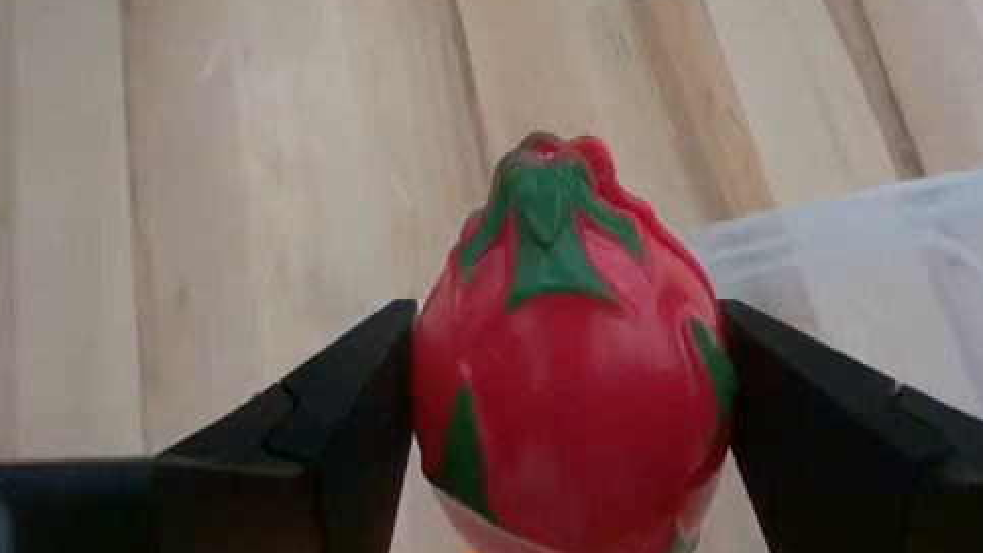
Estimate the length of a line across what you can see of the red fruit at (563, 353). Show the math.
True span ≈ 4.1 cm
Edges: (414, 353), (725, 353)
Span in the image = 725 - 414 = 311 px
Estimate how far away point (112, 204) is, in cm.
25.0
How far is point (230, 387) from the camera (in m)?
0.228
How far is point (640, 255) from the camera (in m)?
0.082
